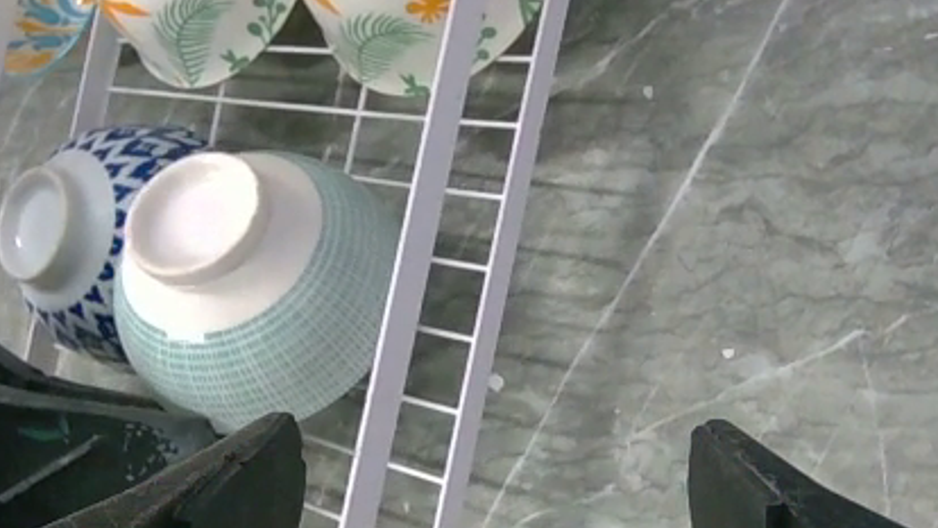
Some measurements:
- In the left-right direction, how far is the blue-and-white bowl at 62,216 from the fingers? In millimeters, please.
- left 188 mm
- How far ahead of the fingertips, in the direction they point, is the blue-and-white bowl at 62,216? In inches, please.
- 7.1 in
